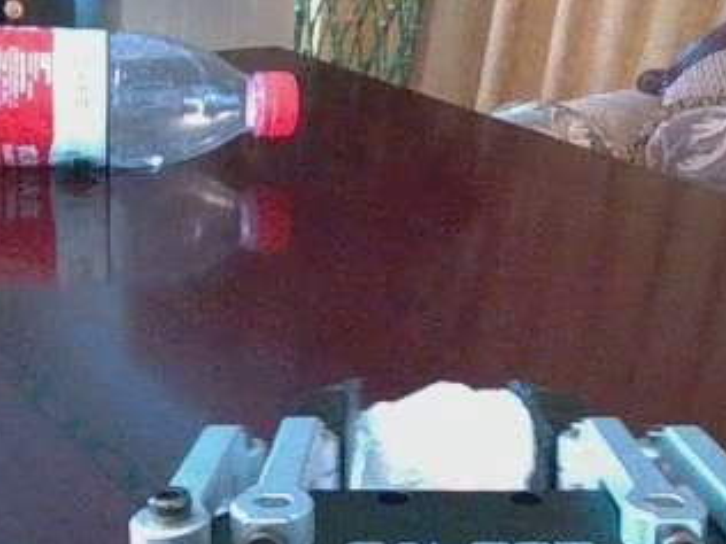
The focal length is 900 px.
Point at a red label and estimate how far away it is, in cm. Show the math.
Position in the image: (14, 56)
Edge pixels: (14, 28), (14, 164)
Apparent span = 164 - 28 = 136 px
Physical span: about 6.0 cm
Depth = focal length * physical span / apparent span = 900 * 6.0 / 136 = 39.7 cm
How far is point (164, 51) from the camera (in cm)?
42.0
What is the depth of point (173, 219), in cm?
38.4
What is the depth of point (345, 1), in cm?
214.4
